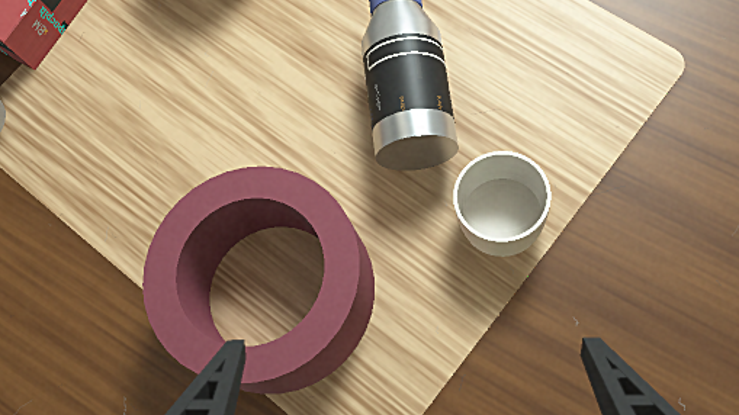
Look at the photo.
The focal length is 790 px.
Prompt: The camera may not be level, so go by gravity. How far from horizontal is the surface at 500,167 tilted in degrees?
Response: 87 degrees

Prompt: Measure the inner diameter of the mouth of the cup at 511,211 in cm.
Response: 4.5 cm

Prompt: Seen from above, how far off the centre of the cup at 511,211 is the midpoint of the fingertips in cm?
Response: 11.1 cm

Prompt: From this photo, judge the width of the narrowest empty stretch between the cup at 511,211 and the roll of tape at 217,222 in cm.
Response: 5.1 cm

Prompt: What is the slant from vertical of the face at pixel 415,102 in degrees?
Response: 79 degrees

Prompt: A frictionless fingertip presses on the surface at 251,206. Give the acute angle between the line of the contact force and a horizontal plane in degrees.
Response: 0 degrees

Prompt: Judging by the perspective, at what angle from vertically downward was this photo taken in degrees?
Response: 22 degrees

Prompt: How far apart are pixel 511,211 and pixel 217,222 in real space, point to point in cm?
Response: 15.7 cm

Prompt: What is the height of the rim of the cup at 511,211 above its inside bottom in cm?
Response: 3.0 cm

